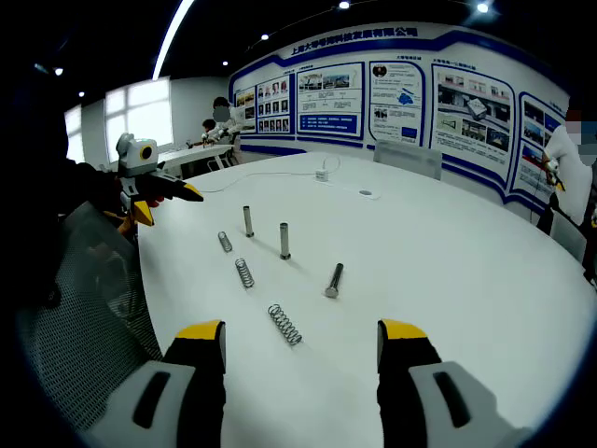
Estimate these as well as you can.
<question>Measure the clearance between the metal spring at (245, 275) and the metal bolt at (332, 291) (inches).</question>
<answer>About 3.7in</answer>
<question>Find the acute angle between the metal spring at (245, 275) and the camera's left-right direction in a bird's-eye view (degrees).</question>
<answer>About 60 degrees</answer>
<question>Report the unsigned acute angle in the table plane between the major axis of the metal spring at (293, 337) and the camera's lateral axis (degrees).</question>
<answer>About 58 degrees</answer>
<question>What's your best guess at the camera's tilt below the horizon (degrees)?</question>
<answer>About 29 degrees</answer>
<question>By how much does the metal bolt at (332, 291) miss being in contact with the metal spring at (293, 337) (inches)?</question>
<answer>About 2.4in</answer>
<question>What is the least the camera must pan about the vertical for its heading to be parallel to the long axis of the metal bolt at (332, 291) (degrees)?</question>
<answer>About 17 degrees</answer>
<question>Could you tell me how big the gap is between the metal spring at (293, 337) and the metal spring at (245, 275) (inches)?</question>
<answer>About 1.8in</answer>
